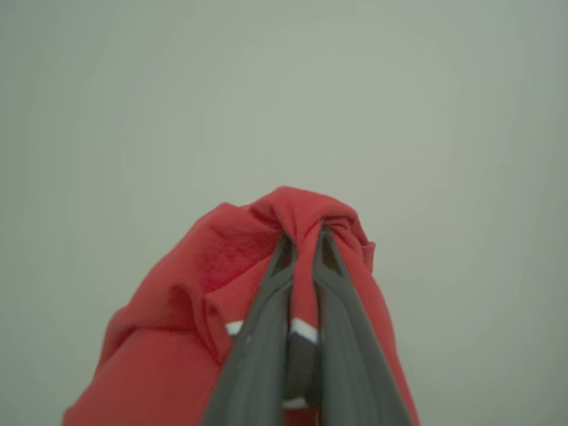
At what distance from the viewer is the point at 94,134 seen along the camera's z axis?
1.417ft

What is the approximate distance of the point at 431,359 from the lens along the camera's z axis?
451mm

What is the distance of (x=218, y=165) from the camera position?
43.9 cm

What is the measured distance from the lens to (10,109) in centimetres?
41.9

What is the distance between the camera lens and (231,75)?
435 mm

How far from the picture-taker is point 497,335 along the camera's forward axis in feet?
1.487

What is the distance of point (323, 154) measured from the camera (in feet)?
1.442

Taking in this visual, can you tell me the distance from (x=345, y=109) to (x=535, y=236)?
378mm

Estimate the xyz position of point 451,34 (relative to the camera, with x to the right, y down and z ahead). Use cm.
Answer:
(26.3, -28.1, 43.8)

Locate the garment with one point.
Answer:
(229, 267)

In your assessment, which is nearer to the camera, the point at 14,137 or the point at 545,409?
the point at 14,137

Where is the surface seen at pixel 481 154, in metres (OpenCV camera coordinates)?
(0.315, -0.094, 0.439)

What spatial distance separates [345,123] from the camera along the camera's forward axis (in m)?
0.439

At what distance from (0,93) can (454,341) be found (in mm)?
792

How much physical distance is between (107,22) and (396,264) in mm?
561

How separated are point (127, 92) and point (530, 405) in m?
0.863
